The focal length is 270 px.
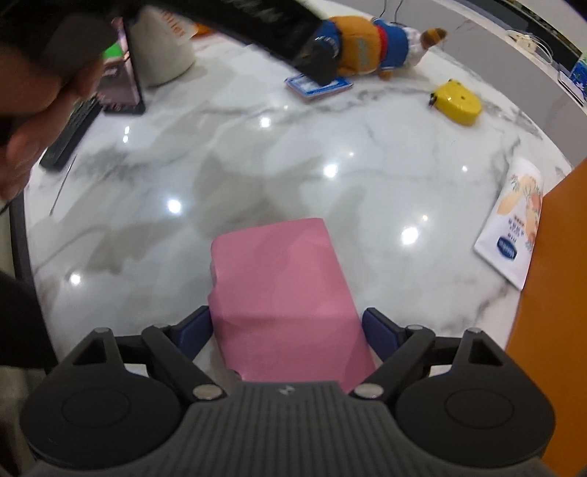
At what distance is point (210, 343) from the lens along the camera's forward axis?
0.154 m

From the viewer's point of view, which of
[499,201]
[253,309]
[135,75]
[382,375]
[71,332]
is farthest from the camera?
[135,75]

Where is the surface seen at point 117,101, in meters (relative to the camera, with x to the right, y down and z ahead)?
(-0.185, -0.158, 0.222)

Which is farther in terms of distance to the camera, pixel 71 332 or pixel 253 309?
pixel 71 332

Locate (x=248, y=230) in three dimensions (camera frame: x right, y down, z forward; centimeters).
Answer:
(-2.2, -0.9, 14.4)

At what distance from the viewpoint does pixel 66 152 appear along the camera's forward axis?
217 mm

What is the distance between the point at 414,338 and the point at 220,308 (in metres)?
0.085

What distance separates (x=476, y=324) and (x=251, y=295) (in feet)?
0.500

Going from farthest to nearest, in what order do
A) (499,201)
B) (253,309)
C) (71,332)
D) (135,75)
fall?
(135,75)
(499,201)
(71,332)
(253,309)

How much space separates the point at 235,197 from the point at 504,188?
226 millimetres

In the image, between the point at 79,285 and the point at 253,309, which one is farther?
the point at 79,285

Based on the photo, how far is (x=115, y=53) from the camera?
171 millimetres

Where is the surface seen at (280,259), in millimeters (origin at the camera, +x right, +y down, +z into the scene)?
(-5, 5, 136)

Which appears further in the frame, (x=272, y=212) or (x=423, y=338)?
(x=272, y=212)

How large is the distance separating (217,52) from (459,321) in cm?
38.3

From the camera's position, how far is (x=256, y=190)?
19.4 centimetres

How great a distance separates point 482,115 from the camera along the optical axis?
22.8 centimetres

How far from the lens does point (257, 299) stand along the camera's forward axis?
0.126m

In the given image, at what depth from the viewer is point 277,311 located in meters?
0.124

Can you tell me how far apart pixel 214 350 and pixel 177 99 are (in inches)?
9.71

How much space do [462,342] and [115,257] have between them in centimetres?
21.8

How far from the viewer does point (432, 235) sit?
17.8cm

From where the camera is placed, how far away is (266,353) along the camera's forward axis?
0.379 ft
